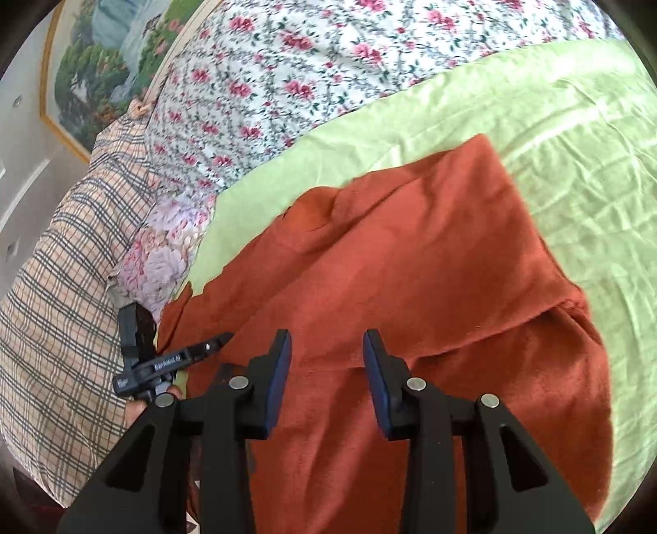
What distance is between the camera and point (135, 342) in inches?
8.60

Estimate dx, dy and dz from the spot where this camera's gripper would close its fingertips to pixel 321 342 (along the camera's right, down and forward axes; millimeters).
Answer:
(-7, 25, 91)

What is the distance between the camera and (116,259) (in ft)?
1.91

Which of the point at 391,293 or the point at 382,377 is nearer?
the point at 382,377

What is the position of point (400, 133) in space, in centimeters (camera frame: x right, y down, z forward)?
(10.5, -20.1, 31.8)

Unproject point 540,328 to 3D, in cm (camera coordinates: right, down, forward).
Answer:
(13.3, 3.5, 11.4)

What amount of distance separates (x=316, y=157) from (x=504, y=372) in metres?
0.42

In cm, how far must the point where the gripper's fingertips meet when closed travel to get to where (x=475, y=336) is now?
9.5

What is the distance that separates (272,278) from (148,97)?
0.86 m

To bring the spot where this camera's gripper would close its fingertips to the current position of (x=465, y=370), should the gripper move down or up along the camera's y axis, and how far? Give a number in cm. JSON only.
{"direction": "down", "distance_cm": 2.7}

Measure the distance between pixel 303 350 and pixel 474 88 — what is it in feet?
1.34

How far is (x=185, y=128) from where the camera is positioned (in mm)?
481

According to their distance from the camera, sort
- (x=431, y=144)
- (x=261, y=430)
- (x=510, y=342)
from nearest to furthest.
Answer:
1. (x=261, y=430)
2. (x=510, y=342)
3. (x=431, y=144)

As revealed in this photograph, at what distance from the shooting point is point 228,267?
441mm

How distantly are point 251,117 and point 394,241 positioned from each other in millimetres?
412

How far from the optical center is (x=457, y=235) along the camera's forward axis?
19.7 centimetres

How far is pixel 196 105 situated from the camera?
422 millimetres

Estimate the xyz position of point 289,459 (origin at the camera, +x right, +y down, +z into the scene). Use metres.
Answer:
(-0.033, 0.161, 0.175)

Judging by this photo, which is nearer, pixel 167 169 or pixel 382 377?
pixel 382 377

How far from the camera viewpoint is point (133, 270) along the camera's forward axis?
0.58 meters

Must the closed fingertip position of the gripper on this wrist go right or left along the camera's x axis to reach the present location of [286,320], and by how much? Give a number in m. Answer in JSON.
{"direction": "left", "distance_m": 0.042}

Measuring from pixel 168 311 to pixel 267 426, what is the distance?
62.9 cm

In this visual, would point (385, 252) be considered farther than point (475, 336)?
Yes

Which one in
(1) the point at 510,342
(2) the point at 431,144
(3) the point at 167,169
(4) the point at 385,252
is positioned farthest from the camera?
(3) the point at 167,169

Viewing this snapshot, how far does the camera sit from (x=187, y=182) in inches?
26.17

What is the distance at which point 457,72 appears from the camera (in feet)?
0.85

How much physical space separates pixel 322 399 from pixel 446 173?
0.25m
